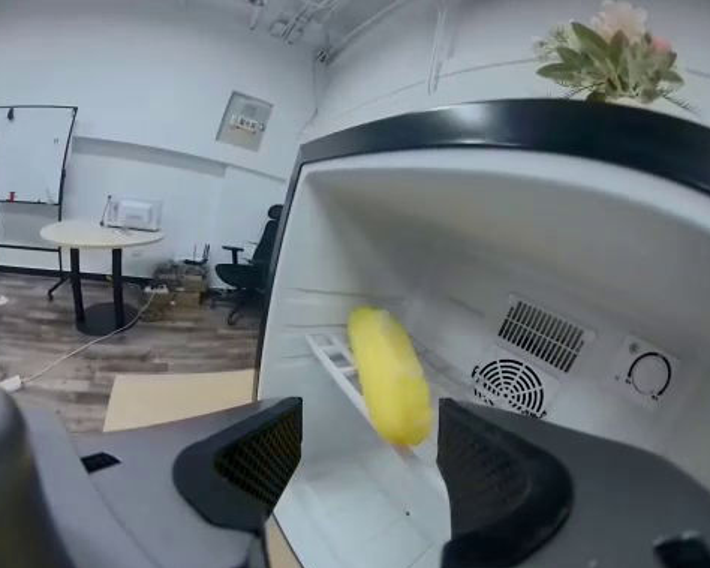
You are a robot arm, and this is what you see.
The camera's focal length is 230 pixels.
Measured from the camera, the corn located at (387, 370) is 13.4 centimeters away.
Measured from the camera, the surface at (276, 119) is 220.4 centimeters away.
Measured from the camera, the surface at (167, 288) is 194.1 centimeters away.
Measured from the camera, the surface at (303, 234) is 19.7 centimeters away.
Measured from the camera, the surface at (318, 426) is 29.9 centimeters away.
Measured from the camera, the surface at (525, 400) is 19.1 centimeters away.
